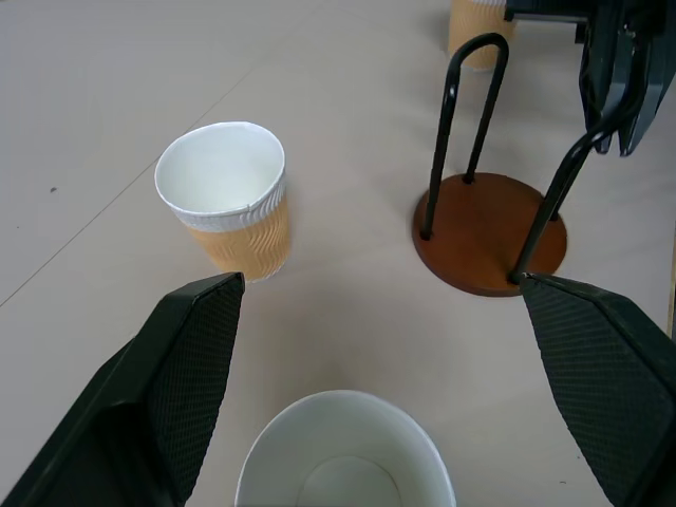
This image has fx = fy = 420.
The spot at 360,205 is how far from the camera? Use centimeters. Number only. 32.3
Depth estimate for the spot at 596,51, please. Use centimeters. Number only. 17.4
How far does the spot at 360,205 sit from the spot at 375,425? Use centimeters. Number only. 19.0
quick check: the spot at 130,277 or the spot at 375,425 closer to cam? spot at 375,425
